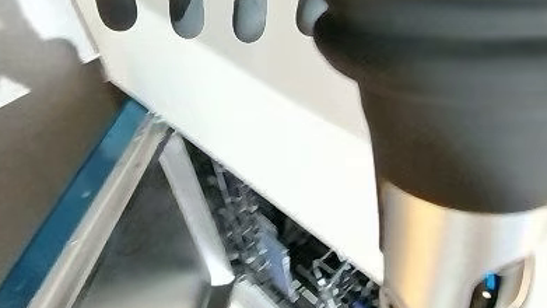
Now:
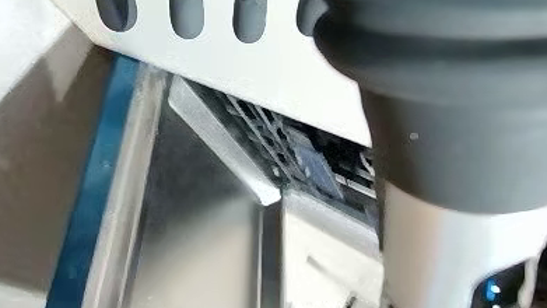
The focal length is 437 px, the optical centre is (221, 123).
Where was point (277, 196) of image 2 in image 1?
[229, 279]
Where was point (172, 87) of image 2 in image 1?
[169, 142]
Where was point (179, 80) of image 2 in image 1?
[177, 137]
